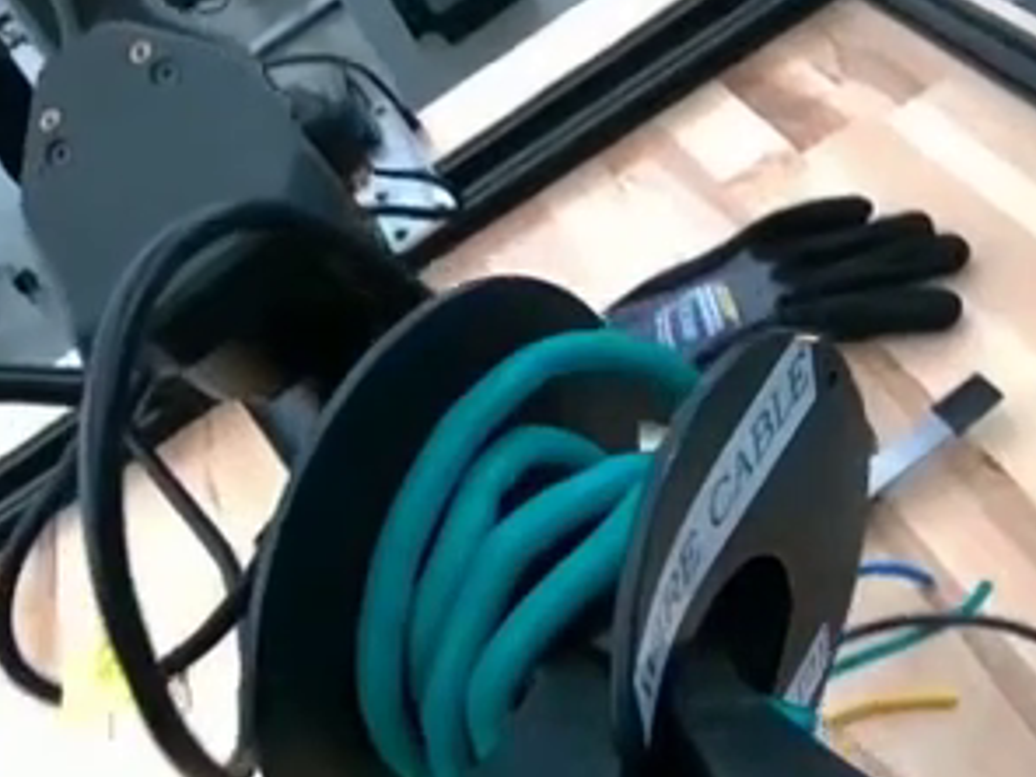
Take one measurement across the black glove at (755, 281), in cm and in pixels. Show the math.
Actual span ≈ 18.0 cm
Endpoints: (622, 299), (972, 252)
Span in the image = √((972 - 622)² + (299 - 252)²) = 353 px
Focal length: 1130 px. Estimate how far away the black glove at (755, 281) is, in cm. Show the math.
Distance = focal length × actual span / span in the image = 1130 × 18.0 / 353 = 57.6 cm
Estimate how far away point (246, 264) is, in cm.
23.0
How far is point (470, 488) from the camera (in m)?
0.12
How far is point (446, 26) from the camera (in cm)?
283.6
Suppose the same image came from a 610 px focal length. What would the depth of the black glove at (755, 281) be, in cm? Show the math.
Distance = focal length × actual span / span in the image = 610 × 18.0 / 353 = 31.1 cm
